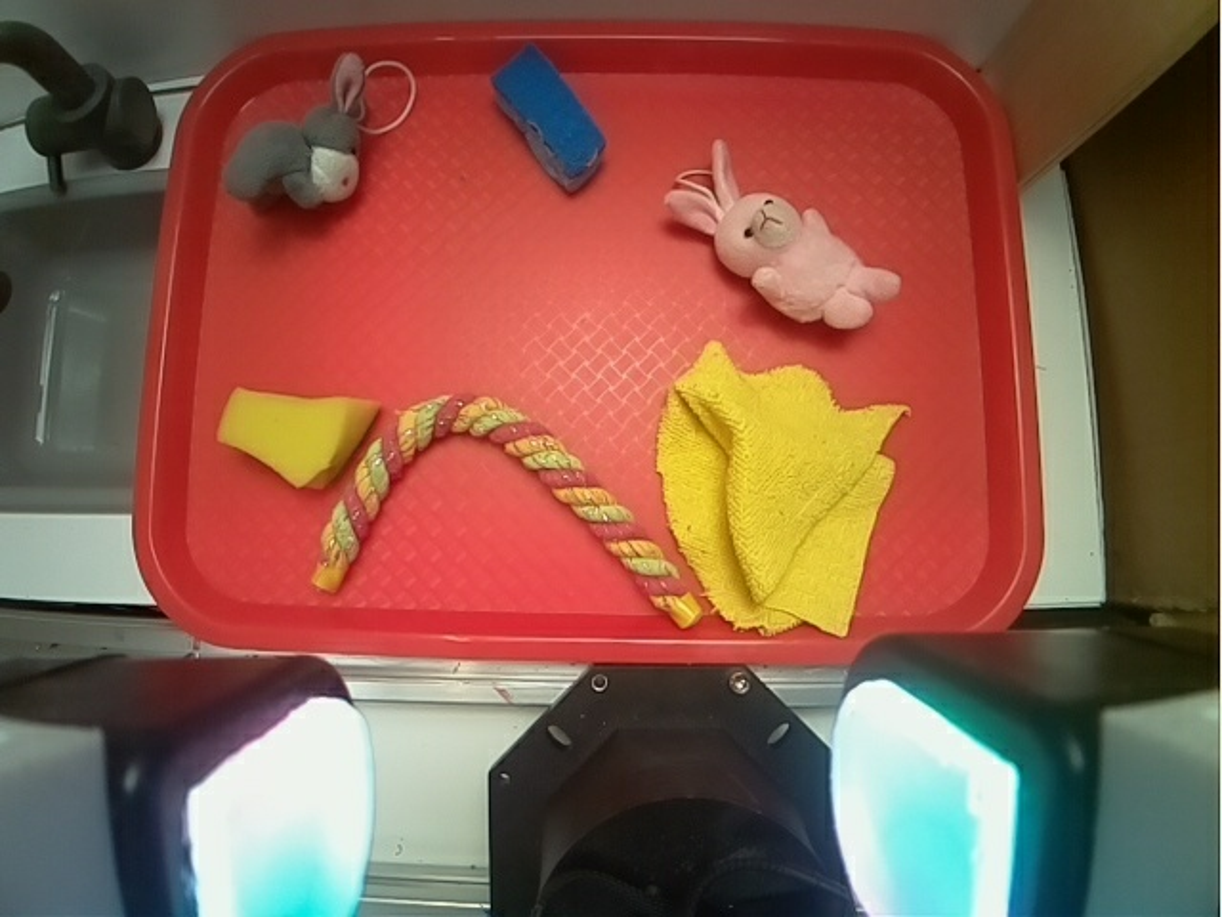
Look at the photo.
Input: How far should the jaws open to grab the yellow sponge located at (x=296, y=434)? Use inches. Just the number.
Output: 1.6
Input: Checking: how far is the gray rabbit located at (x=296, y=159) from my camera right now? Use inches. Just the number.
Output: 10.7
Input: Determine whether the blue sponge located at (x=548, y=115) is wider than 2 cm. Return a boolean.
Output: True
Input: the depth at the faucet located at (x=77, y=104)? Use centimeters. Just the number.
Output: 27.8
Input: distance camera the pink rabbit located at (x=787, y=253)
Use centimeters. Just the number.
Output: 28.6
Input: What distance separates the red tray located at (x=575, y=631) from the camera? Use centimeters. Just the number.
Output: 29.0
